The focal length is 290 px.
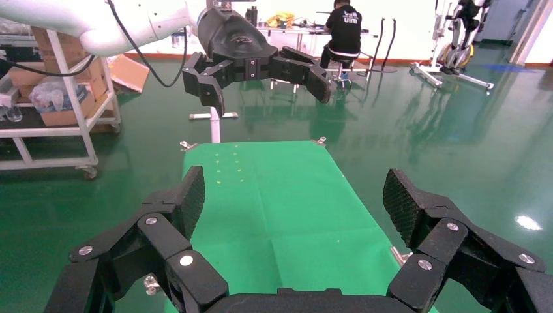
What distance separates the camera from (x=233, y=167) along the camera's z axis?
1087 mm

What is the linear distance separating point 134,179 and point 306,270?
1661 mm

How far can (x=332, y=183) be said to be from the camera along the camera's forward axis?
3.341 feet

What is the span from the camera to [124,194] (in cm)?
183.0

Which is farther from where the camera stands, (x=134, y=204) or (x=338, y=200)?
(x=134, y=204)

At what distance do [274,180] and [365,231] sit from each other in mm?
360

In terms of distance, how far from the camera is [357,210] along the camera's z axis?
0.903 metres

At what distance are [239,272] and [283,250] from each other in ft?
0.435

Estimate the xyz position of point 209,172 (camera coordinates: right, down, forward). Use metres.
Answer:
(-0.257, 0.048, 1.063)

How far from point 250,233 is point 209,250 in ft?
0.407

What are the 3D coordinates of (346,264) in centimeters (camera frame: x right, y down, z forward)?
(17.6, 27.0, 73.0)

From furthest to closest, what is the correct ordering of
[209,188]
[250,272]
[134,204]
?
[134,204] → [209,188] → [250,272]

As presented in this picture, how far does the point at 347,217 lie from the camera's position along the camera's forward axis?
2.871 feet

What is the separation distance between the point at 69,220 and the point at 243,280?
1.474 m

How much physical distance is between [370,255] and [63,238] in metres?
1.612

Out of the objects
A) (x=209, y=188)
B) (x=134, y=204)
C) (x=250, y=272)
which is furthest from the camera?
(x=134, y=204)

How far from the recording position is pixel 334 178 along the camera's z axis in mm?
1044

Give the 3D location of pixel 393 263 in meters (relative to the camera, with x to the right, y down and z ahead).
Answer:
(0.299, 0.268, 0.734)

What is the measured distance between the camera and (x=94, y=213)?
168.1cm

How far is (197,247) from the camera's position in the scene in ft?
2.531

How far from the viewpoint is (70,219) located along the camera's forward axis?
163.8cm
